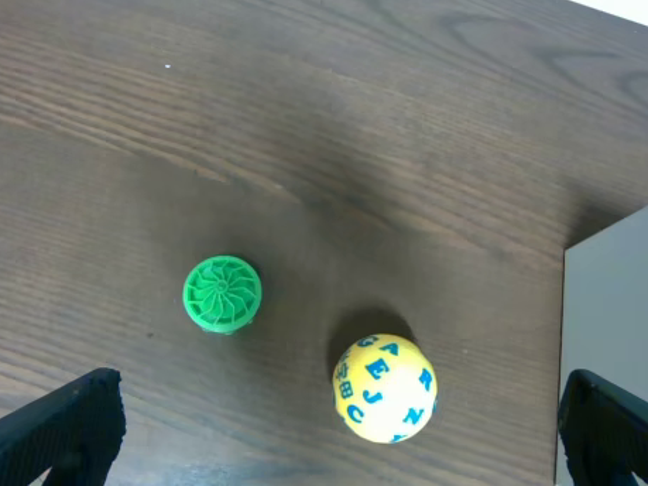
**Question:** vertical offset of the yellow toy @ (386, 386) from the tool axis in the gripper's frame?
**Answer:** 12.4 cm down.

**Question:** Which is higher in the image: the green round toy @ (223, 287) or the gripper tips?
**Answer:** The green round toy @ (223, 287).

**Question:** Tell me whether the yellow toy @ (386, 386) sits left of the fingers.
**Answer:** No.

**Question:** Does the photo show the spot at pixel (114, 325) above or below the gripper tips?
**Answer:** Above.

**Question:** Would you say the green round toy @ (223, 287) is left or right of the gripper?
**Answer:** Left.

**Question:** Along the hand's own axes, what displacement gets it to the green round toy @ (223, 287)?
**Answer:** 7.5 cm to the left, 9.6 cm down, 19.0 cm forward.

